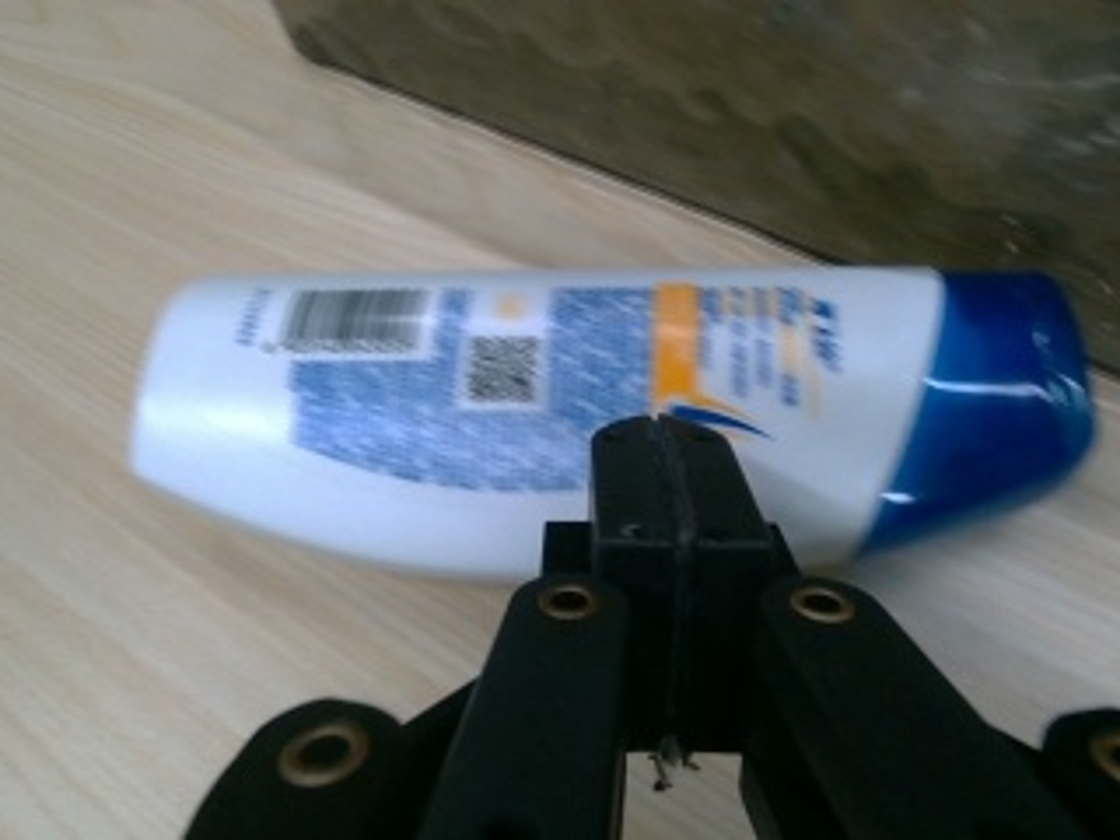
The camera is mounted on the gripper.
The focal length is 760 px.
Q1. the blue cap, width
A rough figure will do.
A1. Approx. 28 mm

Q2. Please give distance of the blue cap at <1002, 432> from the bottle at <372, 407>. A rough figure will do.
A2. Approx. 106 mm

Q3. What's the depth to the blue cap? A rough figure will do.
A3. Approx. 123 mm

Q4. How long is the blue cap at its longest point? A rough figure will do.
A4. Approx. 45 mm

